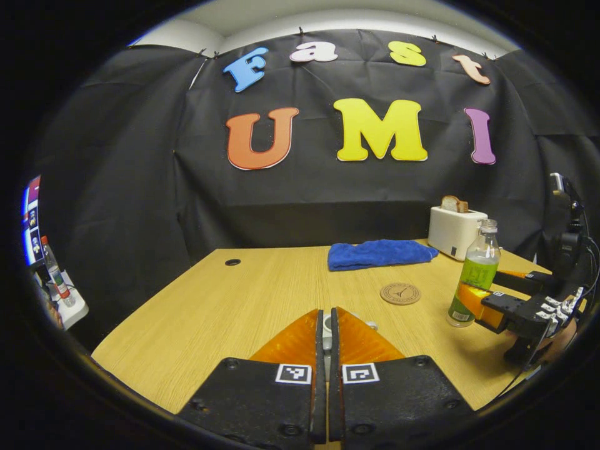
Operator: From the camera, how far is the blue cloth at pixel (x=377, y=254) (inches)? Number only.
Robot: 21.2
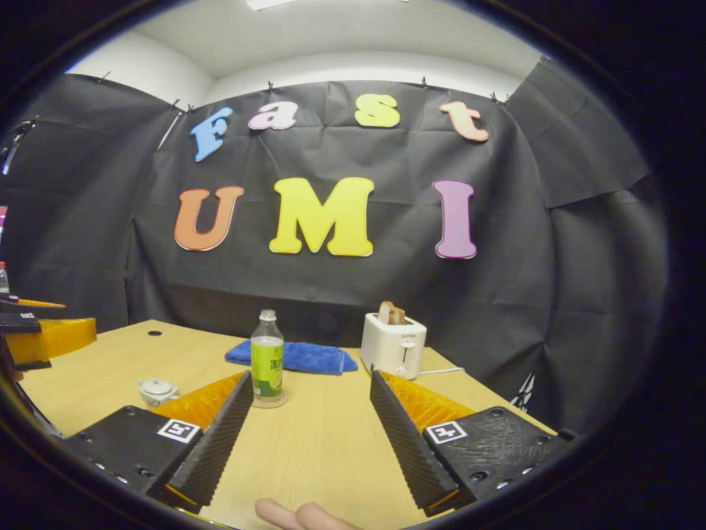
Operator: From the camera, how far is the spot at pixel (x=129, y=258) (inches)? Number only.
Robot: 32.7
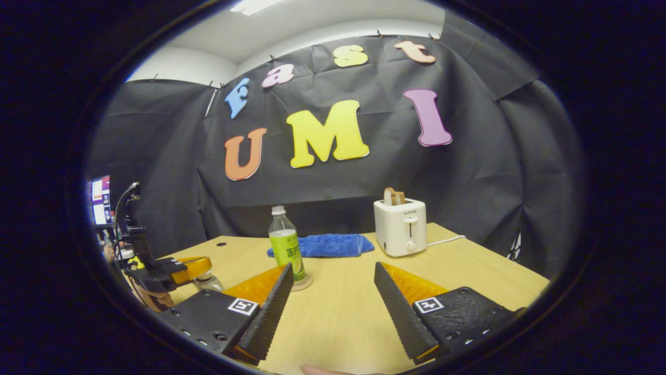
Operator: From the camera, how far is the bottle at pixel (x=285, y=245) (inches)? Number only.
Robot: 12.5
